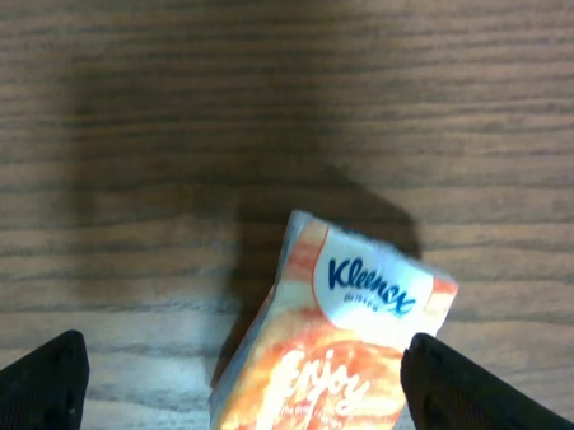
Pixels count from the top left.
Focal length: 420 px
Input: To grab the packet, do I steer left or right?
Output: right
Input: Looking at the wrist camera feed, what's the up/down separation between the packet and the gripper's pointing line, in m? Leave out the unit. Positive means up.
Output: -0.021
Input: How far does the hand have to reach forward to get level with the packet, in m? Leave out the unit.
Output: 0.010
